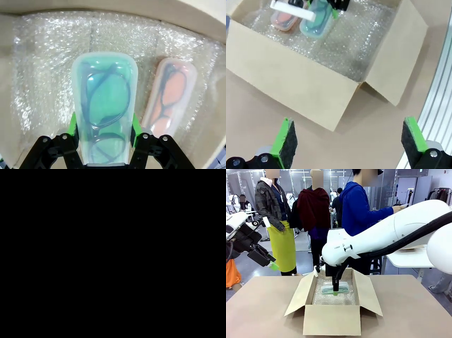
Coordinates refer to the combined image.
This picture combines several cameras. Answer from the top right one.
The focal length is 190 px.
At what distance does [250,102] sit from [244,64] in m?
0.101

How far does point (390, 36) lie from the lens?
386 mm

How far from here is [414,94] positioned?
468 mm

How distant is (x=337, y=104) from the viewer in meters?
0.392

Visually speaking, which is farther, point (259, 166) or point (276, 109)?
point (276, 109)

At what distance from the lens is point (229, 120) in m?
0.445

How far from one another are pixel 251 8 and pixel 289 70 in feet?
0.746

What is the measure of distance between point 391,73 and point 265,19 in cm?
36.6

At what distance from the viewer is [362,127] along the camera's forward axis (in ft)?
1.477

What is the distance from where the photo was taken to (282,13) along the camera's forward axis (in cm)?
47.5

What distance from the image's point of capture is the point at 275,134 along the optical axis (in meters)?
0.443

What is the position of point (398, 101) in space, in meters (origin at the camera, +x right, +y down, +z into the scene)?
(0.136, 0.040, 0.424)

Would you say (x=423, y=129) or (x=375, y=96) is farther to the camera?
(x=423, y=129)

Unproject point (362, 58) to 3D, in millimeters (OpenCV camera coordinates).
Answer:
(58, -65, 472)

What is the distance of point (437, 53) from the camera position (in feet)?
1.618

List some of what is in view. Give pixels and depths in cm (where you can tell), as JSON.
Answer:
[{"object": "mint case", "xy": [317, 22]}, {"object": "pink case", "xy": [284, 20], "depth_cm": 47.3}]

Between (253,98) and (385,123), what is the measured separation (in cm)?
33.5

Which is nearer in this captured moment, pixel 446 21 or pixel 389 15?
pixel 389 15
